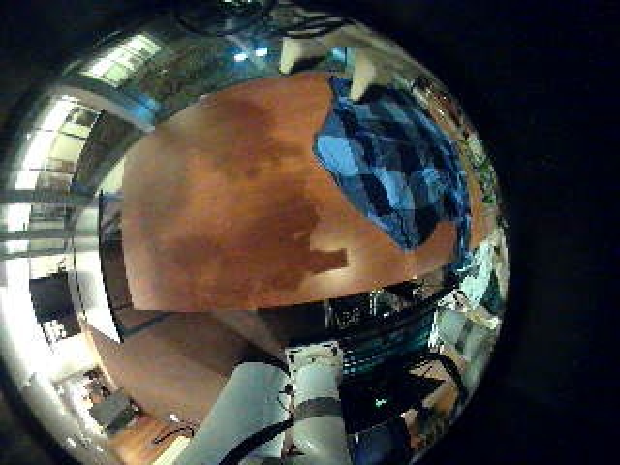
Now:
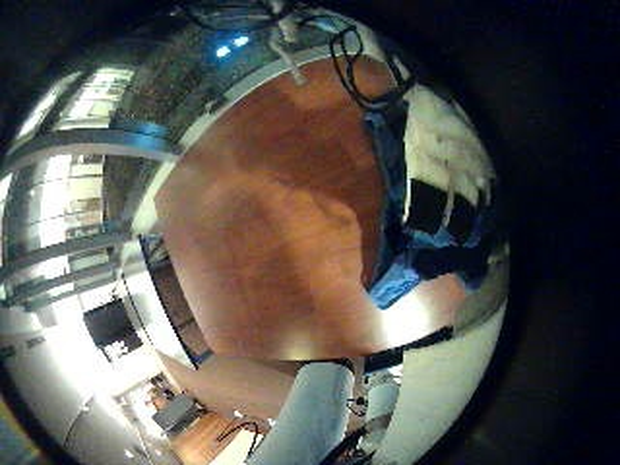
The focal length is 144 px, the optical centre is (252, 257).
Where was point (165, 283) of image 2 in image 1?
[111, 264]
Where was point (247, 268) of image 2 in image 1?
[179, 207]
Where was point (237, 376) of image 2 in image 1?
[172, 375]
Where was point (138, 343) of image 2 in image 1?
[76, 329]
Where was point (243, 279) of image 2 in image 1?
[174, 219]
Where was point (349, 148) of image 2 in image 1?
[278, 125]
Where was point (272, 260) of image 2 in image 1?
[200, 199]
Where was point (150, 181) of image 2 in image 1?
[127, 150]
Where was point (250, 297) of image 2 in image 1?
[176, 236]
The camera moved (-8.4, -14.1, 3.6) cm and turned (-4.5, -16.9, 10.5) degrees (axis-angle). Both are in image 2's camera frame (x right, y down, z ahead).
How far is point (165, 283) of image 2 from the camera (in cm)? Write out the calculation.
Same point in image 1: (111, 264)
Lens distortion: too large to triangulate
Estimated depth ≈ 208.7 cm
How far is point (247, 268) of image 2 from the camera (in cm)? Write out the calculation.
Same point in image 1: (179, 207)
Lens distortion: too large to triangulate
Estimated depth ≈ 30.5 cm
